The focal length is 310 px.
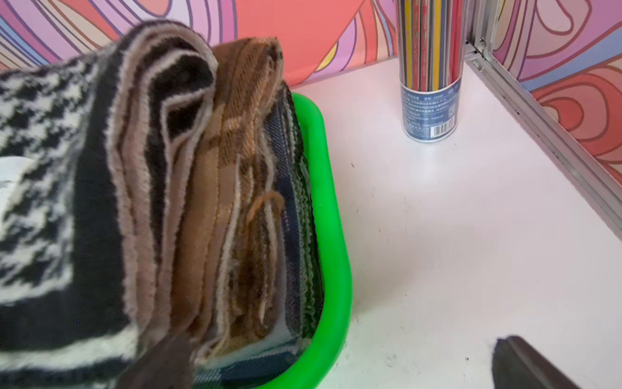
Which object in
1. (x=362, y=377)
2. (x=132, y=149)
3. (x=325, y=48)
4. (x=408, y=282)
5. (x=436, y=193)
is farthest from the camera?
(x=325, y=48)

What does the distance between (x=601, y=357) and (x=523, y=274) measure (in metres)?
0.071

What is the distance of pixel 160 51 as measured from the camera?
0.601 feet

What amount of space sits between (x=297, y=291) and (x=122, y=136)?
0.117m

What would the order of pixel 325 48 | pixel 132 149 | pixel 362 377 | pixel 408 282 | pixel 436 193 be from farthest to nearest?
1. pixel 325 48
2. pixel 436 193
3. pixel 408 282
4. pixel 362 377
5. pixel 132 149

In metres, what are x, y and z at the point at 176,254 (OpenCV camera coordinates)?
(-0.068, 0.028, 0.174)

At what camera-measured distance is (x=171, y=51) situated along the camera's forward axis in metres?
0.191

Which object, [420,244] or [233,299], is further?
[420,244]

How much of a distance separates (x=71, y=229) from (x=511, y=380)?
0.163 m

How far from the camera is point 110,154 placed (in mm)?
143

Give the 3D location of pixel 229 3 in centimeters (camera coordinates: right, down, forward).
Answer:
(-11.2, -25.2, 44.5)

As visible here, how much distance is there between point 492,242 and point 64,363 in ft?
0.986

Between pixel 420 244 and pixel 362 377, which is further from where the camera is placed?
pixel 420 244

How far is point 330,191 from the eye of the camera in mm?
233

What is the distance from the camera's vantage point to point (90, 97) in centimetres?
15.9

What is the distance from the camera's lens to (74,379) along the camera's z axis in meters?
0.138

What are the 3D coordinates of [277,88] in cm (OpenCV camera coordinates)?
(-2.5, -7.7, 24.4)

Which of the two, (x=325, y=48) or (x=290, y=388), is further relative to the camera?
(x=325, y=48)

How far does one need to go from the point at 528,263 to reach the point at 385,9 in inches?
15.69

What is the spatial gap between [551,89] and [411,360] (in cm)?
37.8

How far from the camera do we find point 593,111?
0.320 m

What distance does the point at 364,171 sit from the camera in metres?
0.365

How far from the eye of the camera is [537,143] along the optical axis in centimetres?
32.2
